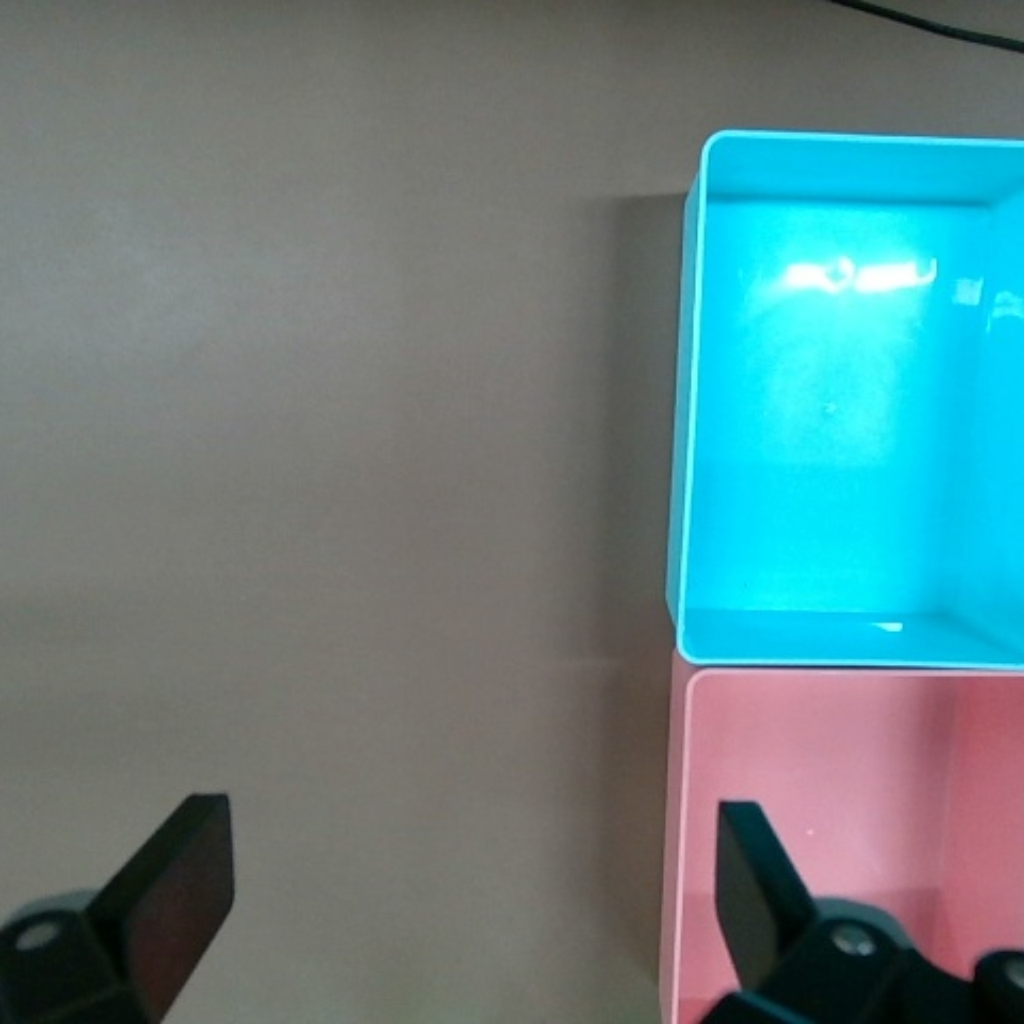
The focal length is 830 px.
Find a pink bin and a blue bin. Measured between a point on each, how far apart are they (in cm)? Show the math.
Pink bin: pixel (899, 784), depth ≈ 63.3 cm
Blue bin: pixel (888, 293), depth ≈ 58.6 cm
Gap across the image ≈ 36.7 cm
Depth gap = 63.3 - 58.6 = 4.7 cm
Distance = sqrt(gap across the image^2 + depth gap^2) = sqrt(36.7^2 + 4.7^2) = 37.0 cm
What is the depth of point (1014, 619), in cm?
54.6
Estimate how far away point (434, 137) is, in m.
0.567
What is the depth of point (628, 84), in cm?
56.4
